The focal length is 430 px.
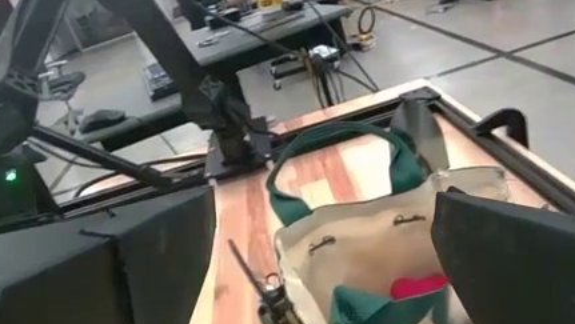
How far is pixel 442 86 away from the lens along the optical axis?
2.896 meters

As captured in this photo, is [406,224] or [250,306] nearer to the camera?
[406,224]

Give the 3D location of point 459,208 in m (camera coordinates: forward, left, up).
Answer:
(0.093, -0.036, -0.010)

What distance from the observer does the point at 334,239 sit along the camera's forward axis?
14.70 inches

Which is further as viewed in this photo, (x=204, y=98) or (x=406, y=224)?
(x=204, y=98)

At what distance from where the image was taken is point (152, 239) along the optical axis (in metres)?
0.072

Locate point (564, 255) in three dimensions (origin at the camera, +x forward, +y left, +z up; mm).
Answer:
(69, -43, -14)

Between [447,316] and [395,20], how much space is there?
15.557ft

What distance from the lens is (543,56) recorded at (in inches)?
112.18

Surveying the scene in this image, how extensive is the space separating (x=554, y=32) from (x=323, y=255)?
3.494m

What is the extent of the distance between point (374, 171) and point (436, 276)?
0.299m

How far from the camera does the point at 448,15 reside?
423.8 cm

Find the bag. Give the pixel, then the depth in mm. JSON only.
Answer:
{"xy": [370, 240], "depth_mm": 376}

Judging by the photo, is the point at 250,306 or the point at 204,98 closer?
the point at 250,306

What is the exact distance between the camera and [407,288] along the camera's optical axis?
1.232ft

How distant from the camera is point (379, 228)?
37.2 cm

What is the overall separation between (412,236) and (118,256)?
1.139 ft

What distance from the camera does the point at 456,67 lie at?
3.077 m
